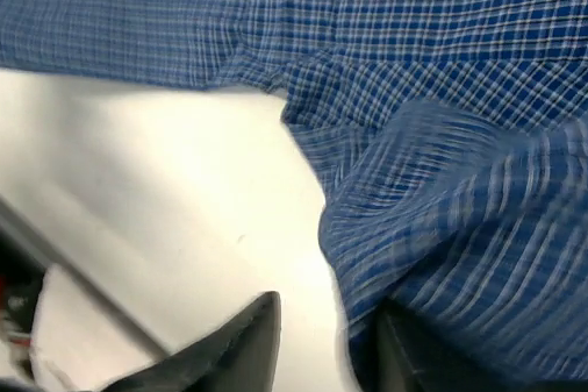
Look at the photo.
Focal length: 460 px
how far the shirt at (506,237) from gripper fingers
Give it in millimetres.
The gap between the jaw tips and the shirt at (506,237) is about 60mm.
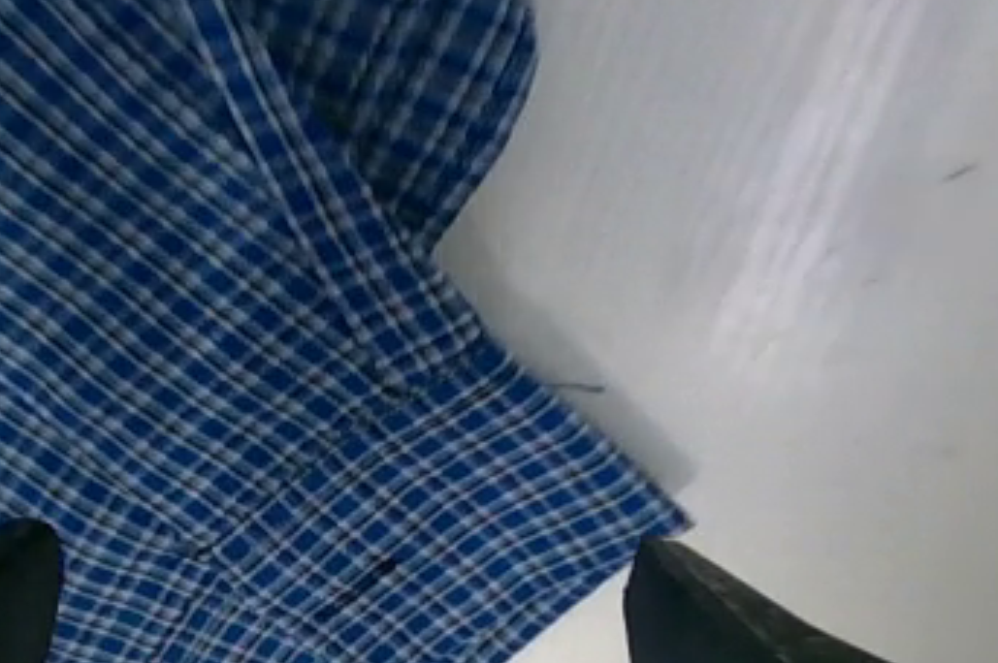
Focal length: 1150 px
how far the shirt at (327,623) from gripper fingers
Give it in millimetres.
The gap between the jaw tips and the shirt at (327,623) is about 66mm.
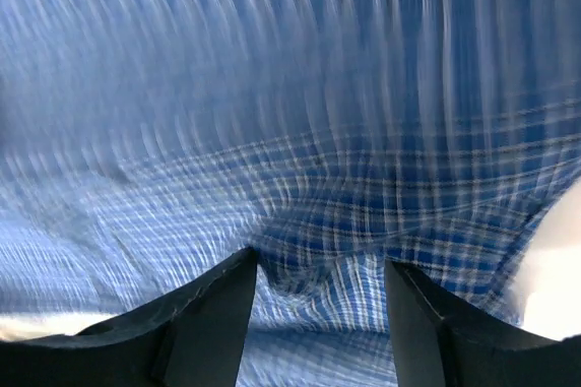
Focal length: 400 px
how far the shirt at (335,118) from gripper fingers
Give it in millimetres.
The gap between the jaw tips and the shirt at (335,118) is about 58mm.
